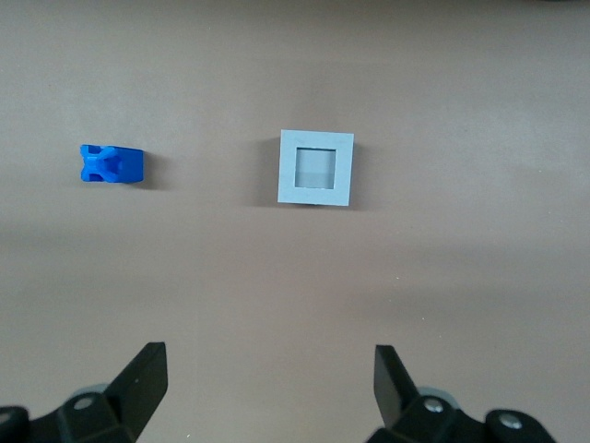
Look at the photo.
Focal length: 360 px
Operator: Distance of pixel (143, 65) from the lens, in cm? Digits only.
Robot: 50.0
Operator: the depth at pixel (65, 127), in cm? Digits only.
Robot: 51.2
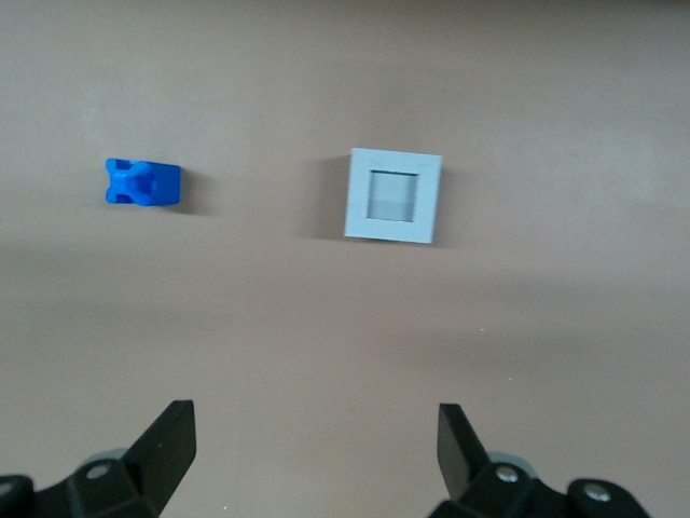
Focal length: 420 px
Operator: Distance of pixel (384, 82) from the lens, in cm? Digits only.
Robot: 48.3
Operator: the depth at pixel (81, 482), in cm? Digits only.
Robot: 9.1
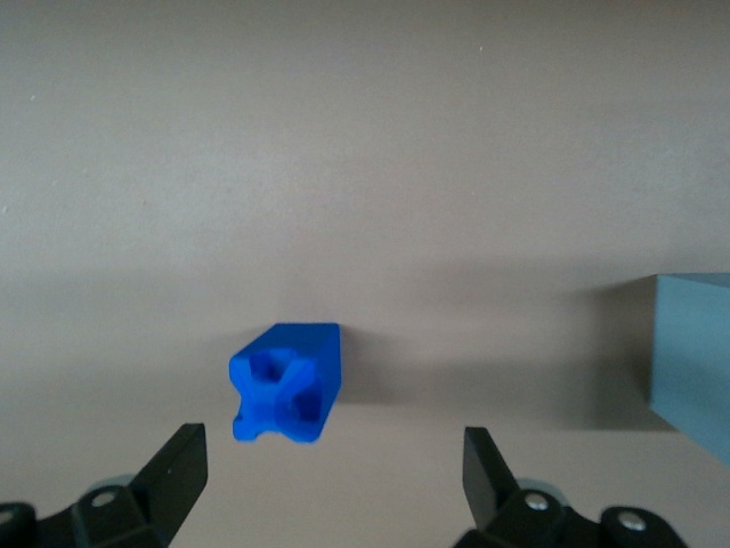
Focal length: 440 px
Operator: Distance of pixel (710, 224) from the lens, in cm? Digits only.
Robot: 27.2
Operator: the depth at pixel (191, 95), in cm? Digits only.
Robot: 29.1
